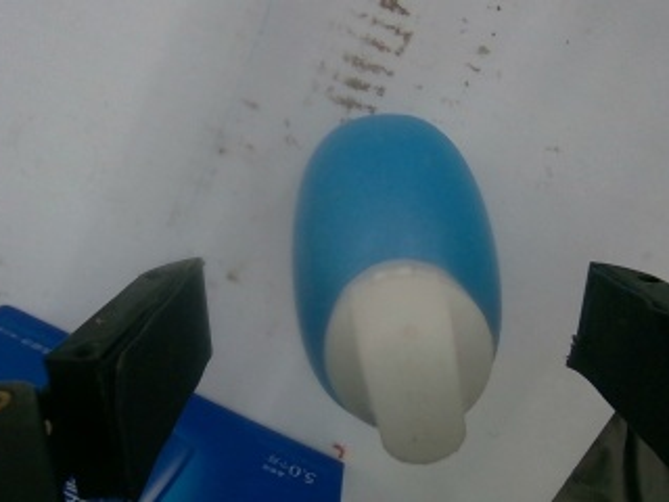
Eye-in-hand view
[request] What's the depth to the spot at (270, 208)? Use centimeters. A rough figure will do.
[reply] Around 27cm
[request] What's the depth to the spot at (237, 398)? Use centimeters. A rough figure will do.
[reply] Around 30cm
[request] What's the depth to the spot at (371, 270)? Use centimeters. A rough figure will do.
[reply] Around 9cm
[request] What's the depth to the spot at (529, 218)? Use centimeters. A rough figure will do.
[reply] Around 26cm
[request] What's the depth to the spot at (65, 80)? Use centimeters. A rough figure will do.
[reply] Around 27cm
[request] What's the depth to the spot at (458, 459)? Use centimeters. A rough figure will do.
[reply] Around 30cm
